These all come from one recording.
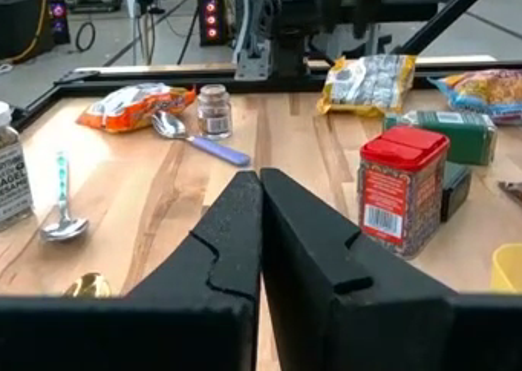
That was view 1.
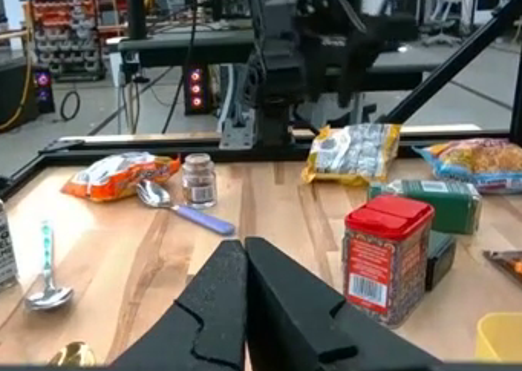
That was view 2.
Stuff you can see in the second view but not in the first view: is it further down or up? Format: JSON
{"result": "up"}
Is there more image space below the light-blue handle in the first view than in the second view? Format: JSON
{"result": "yes"}
